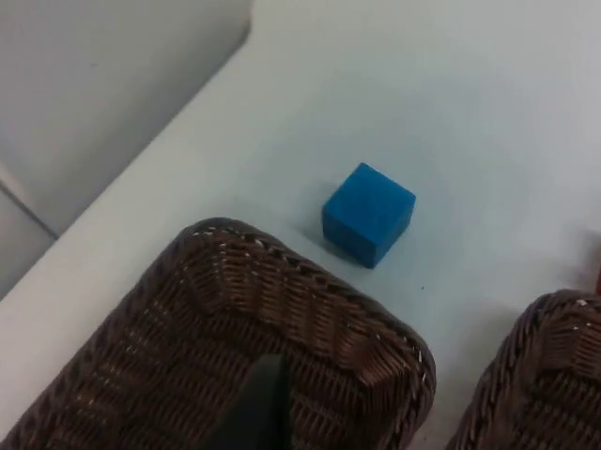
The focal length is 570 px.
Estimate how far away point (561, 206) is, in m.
0.456
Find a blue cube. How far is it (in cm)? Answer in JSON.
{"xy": [366, 215], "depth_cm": 40.9}
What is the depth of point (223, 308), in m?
0.419
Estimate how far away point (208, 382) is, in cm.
39.7
